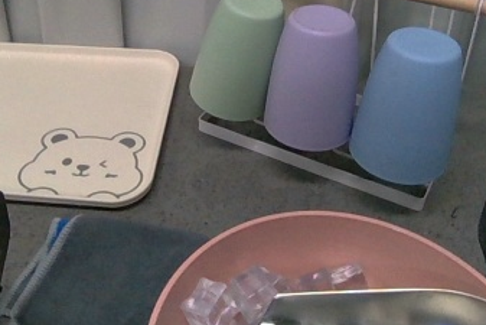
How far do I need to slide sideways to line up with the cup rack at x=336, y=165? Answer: Right: 12.9 cm.
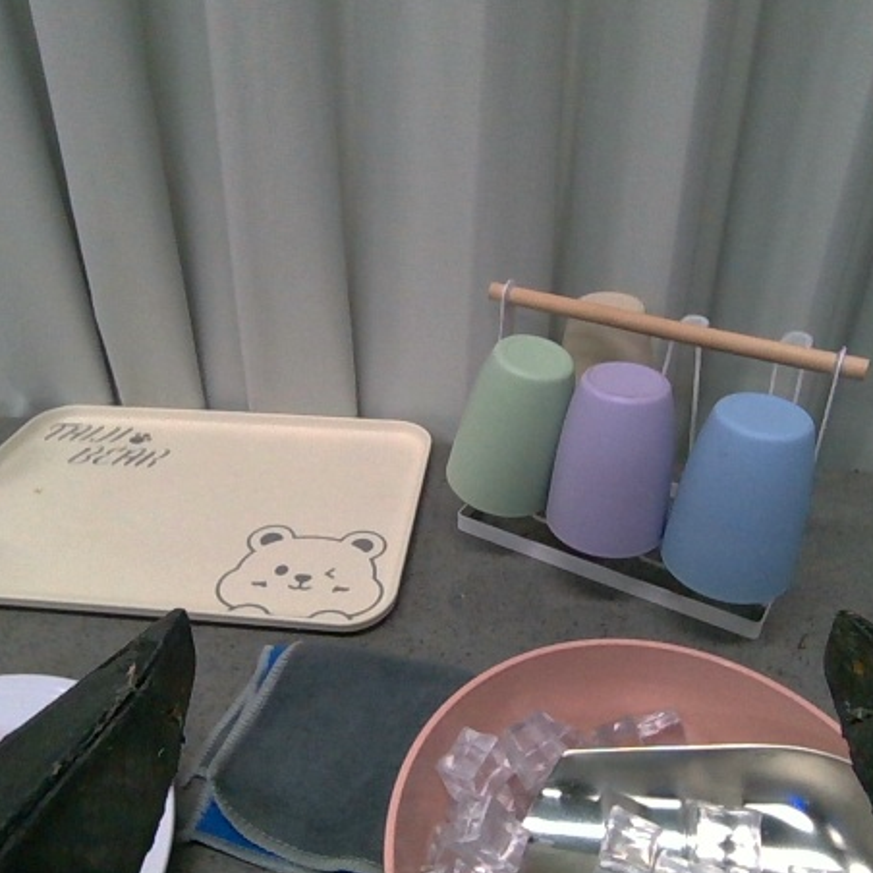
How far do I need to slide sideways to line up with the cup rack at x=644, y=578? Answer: Right: 13.5 cm.
